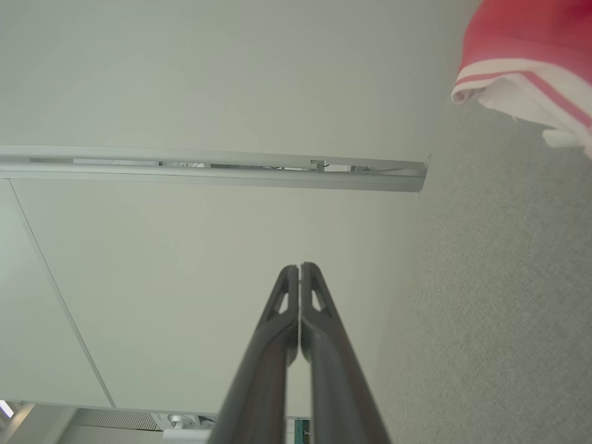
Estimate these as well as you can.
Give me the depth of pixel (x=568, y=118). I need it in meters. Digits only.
0.107
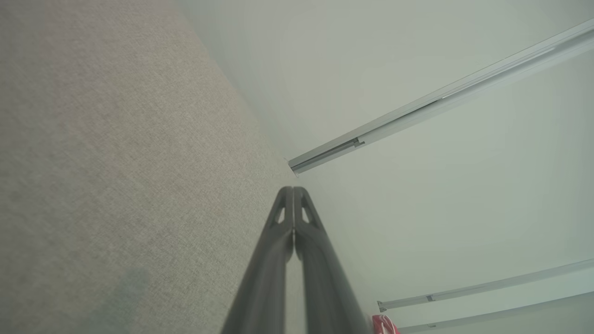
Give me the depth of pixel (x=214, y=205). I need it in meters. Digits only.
0.225
